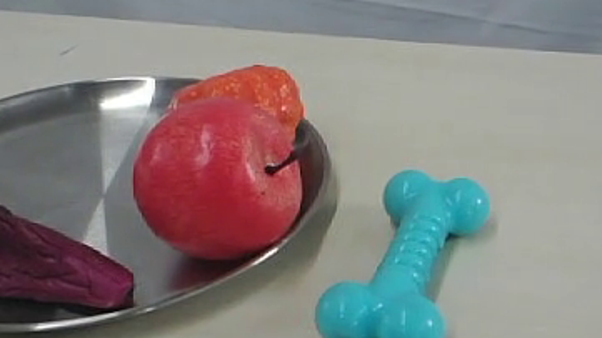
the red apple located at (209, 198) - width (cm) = 8.0
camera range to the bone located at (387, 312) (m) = 0.361
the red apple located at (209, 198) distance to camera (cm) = 38.4
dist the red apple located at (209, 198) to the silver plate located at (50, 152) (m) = 0.187
